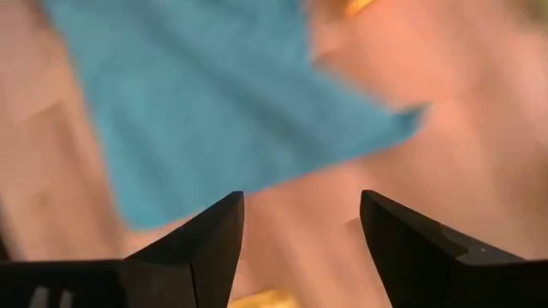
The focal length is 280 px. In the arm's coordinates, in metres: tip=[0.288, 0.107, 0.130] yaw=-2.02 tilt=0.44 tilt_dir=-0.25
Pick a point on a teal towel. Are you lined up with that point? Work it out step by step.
Teal towel: at (221, 116)
Where the gripper would land: (304, 186)
Offset right in the image ≈ -0.076 m
Offset up in the image ≈ 0.062 m
Image right, in the arm's axes = (cos(yaw), sin(yaw)) = (cos(-2.02), sin(-2.02)) = (-0.434, -0.901)
Image up, in the arm's axes = (-sin(yaw), cos(yaw)) = (0.901, -0.434)
Move = offset right × image right + offset up × image up = -0.076 × (-0.434, -0.901) + 0.062 × (0.901, -0.434) = (0.089, 0.042) m
New position = tip + move = (0.288, 0.107) + (0.089, 0.042) = (0.377, 0.149) m
Distance to move = √(0.089² + 0.042²) = 0.098 m
Lined up (within 0.02 m)? 0.098 ≥ 0.02, so no
